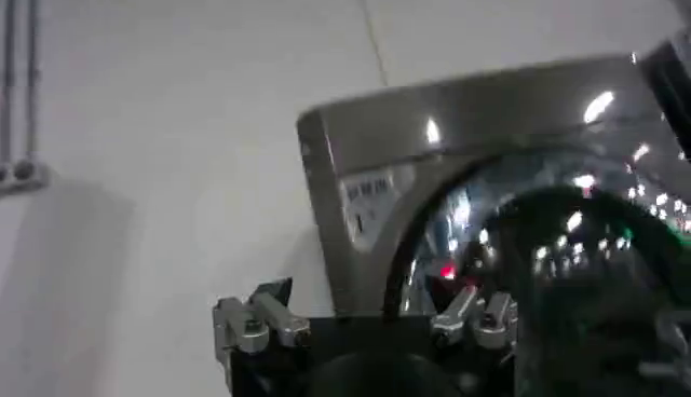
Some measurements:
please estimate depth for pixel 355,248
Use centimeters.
It's 54 cm away.

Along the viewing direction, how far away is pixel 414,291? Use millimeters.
It's roughly 498 mm from the lens.

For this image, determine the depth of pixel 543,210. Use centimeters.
Roughly 56 cm.

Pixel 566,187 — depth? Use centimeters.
That's 54 cm.

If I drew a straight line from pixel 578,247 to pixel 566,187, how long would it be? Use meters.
Somewhere around 0.10 m.

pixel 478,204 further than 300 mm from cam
yes

